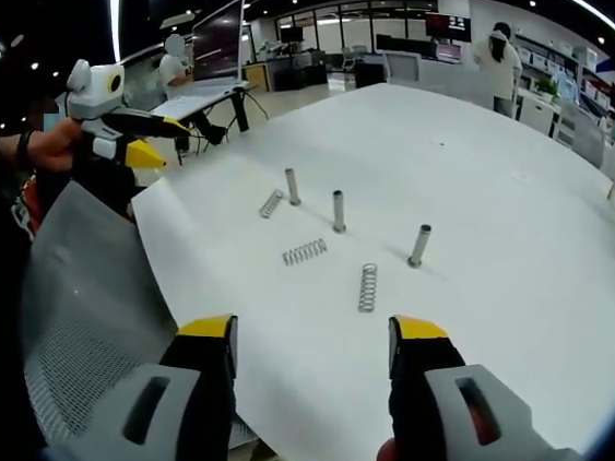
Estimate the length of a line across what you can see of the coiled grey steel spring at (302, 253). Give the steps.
Physical span ≈ 5.4 cm
Opposite edges: (284, 261), (325, 244)
Span in the image = √((325 - 284)² + (261 - 244)²) = 44 px
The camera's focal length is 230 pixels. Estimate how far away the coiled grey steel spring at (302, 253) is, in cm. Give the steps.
Depth = focal length × physical span / span in the image = 230 × 5.4 / 44 = 28.2 cm
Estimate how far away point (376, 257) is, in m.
0.259
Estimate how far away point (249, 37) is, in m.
4.279
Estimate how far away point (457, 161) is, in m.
0.393
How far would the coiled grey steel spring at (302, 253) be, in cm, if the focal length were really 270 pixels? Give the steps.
Depth = focal length × physical span / span in the image = 270 × 5.4 / 44 = 33.1 cm
